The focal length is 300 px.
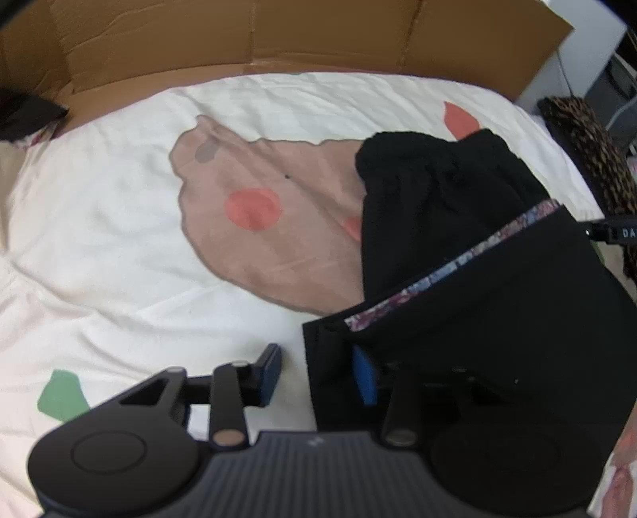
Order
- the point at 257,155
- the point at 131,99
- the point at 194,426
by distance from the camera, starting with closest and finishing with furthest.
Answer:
1. the point at 194,426
2. the point at 257,155
3. the point at 131,99

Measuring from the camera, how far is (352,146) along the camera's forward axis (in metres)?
0.224

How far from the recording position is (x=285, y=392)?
14.3 centimetres

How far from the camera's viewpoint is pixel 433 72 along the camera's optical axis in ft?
1.046

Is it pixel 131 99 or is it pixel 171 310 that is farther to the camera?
pixel 131 99

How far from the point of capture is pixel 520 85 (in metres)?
0.305

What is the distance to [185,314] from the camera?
0.153 metres

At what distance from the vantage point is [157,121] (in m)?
0.213

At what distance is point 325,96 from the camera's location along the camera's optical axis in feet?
0.831

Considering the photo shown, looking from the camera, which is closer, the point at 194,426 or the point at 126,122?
the point at 194,426

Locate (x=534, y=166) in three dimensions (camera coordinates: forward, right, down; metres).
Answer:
(0.260, 0.252, -0.131)

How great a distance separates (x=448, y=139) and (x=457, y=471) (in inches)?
11.35

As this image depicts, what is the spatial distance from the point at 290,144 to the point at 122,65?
31.7 centimetres

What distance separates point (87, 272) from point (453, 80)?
18.86 inches

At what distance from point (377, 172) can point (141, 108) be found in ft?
0.787

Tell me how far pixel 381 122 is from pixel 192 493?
0.946ft

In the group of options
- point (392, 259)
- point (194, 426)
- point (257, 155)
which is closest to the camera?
point (194, 426)

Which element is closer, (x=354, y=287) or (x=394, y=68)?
(x=354, y=287)

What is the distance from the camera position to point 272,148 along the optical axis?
21.3 centimetres

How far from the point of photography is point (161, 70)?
0.289 metres

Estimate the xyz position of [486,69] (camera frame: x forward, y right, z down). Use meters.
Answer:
(0.294, 0.242, -0.298)

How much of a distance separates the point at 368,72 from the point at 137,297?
1.219 ft

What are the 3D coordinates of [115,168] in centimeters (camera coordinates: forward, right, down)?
(18.8, -16.5, -8.9)
